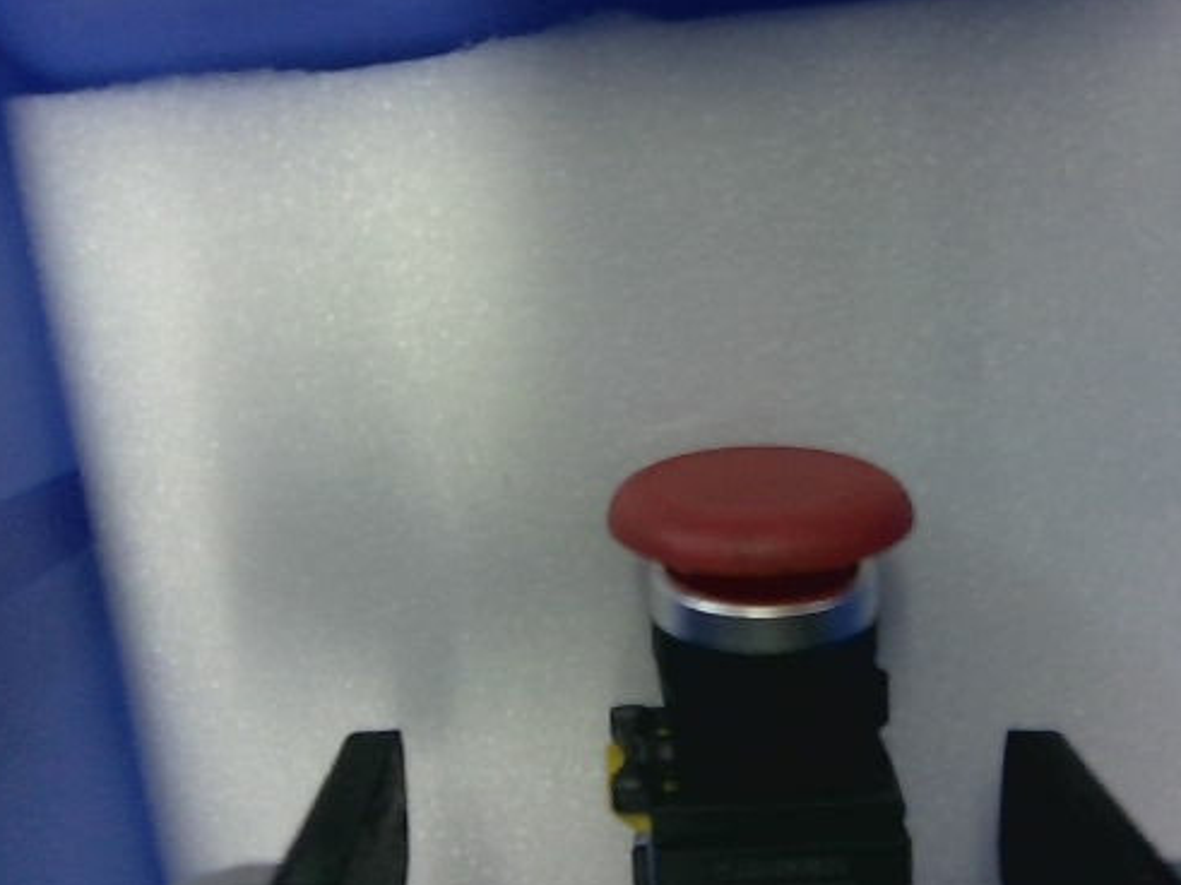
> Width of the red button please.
3.7cm
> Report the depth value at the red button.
13.0cm
